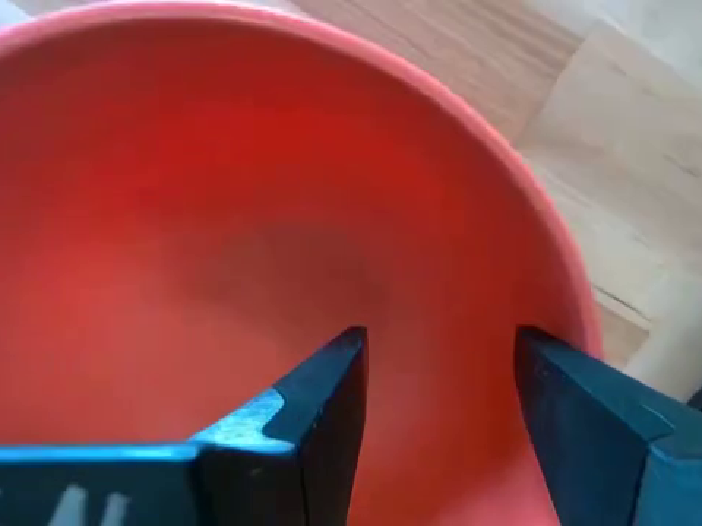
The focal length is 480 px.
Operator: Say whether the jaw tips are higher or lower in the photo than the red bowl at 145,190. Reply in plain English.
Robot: The jaw tips are lower in the photo.
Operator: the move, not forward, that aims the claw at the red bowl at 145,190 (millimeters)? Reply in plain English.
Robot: Lining the jaws up with the red bowl at 145,190 requires a translation of 79 mm left and 30 mm up.
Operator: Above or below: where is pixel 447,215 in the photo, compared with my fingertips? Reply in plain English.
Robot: In the photo, pixel 447,215 is above the fingertips.
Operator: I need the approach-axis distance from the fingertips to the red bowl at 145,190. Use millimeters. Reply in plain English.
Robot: To be level with the red bowl at 145,190, the gripper must still advance 30 mm.
